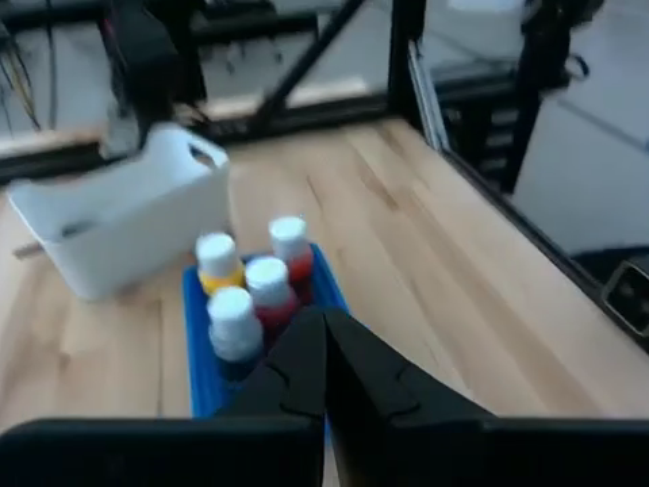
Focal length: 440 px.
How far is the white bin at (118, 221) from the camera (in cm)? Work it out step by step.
Actual size ≈ 18.1 cm
Opposite edges: (43, 246), (228, 172)
Apparent size = √((228 − 43)² + (246 − 172)²) = 199 px
Depth = focal length × actual size ÷ apparent size = 440 × 18.1 ÷ 199 = 40.0 cm
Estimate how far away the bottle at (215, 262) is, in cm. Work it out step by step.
Actual size ≈ 2.9 cm
Opposite edges: (198, 268), (237, 256)
Apparent size = √((237 − 198)² + (268 − 256)²) = 41 px
Depth = focal length × actual size ÷ apparent size = 440 × 2.9 ÷ 41 = 31.1 cm
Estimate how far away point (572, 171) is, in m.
1.967
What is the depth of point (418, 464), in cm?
4.9
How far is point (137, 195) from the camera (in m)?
0.529
